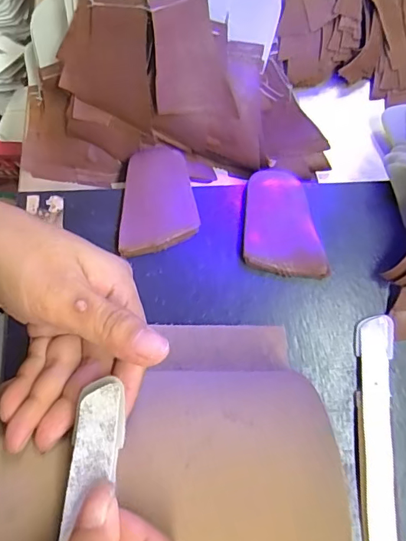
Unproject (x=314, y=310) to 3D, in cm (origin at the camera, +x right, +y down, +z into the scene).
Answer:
(8.3, 2.9, 35.9)

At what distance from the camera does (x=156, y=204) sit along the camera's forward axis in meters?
0.358

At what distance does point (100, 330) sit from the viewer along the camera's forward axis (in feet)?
0.676

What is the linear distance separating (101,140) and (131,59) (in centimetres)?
7.3

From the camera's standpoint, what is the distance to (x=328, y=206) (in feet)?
1.216

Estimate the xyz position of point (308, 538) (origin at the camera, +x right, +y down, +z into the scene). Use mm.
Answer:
(44, 112, 212)

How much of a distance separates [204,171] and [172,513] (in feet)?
0.861

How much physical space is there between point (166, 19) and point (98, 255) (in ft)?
0.624

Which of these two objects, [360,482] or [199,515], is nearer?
[199,515]

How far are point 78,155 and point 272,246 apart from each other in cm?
18.1

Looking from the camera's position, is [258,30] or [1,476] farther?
[258,30]

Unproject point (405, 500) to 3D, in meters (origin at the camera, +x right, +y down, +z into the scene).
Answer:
(0.134, 0.152, 0.337)

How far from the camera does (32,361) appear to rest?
0.243 meters

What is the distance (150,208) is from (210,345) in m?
0.113

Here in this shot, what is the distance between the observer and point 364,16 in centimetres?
38.7

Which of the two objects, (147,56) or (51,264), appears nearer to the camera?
(51,264)

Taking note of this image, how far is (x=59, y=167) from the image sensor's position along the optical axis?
1.287ft

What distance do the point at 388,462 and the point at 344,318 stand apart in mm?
99

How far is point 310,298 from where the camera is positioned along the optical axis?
360 mm

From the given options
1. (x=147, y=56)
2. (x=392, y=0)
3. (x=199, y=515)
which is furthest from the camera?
(x=392, y=0)

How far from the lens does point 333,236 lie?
14.43 inches

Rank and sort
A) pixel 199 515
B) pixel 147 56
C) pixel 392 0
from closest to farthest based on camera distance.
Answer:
pixel 199 515, pixel 147 56, pixel 392 0

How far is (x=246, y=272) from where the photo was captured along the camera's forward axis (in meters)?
0.362
